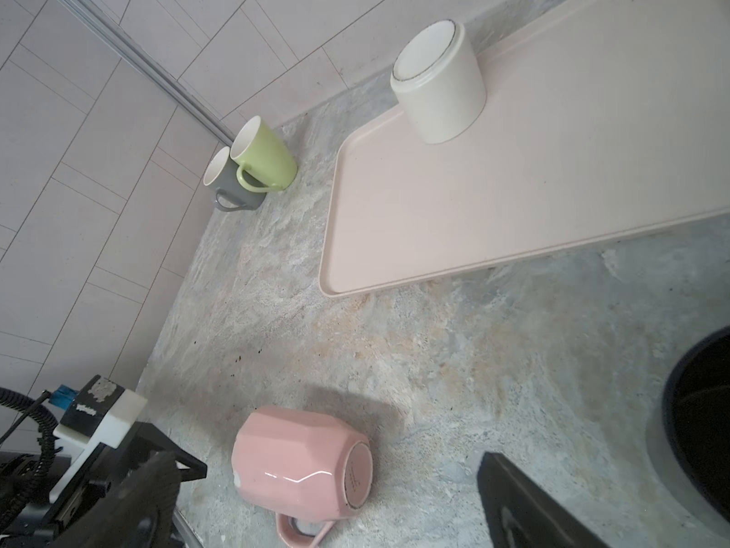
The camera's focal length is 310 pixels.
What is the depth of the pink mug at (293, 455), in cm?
27.3
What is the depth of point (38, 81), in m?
0.615
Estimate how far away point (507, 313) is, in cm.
26.3
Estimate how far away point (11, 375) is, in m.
0.615
